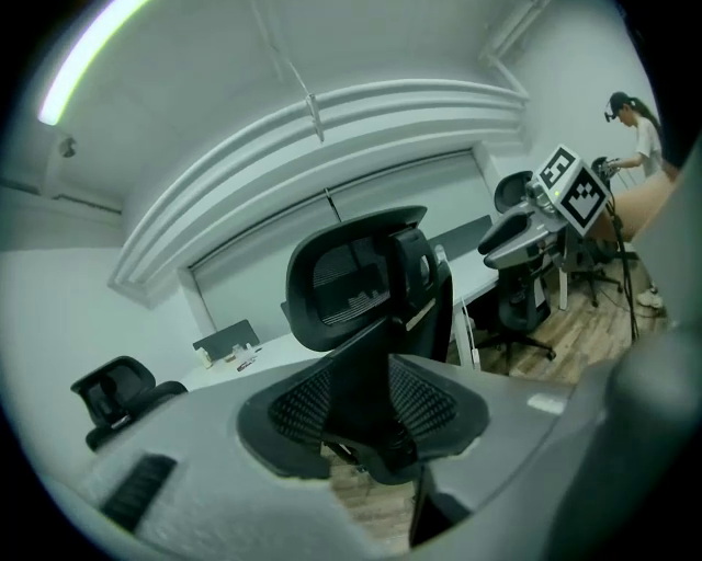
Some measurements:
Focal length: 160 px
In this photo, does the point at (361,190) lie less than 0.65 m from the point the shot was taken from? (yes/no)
no
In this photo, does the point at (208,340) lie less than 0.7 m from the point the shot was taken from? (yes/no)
no
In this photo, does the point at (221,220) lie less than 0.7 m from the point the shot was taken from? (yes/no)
no
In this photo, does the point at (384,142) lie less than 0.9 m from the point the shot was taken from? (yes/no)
no
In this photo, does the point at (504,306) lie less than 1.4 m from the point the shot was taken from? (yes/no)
yes
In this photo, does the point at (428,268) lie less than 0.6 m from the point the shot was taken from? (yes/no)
yes
